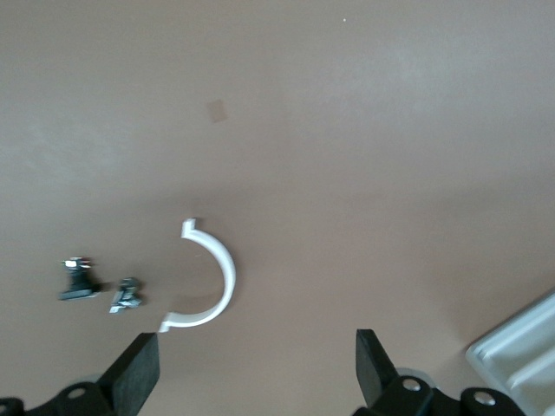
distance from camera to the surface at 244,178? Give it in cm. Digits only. 50.8
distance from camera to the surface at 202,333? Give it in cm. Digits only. 56.6
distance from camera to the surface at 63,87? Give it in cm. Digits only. 48.2
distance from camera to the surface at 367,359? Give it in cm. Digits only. 13.0
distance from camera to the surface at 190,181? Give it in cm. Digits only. 51.0
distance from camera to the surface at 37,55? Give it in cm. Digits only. 47.2
